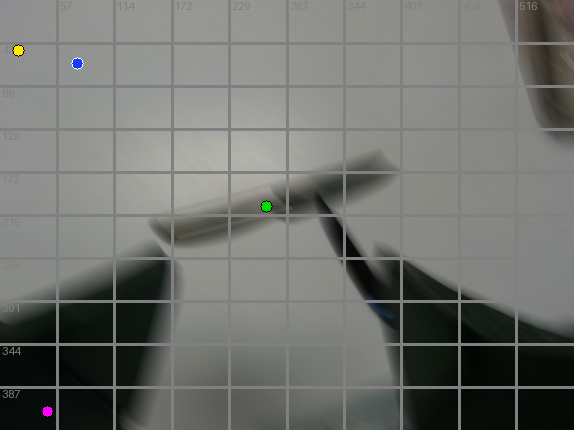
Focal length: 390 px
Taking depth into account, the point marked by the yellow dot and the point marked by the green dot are 24 cm apart.
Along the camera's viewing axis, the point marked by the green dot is 34 cm out.
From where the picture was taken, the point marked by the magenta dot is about 7 cm away.
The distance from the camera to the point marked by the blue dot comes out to 32 cm.
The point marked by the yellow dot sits 32 cm from the camera.
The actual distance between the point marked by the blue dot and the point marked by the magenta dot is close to 32 cm.
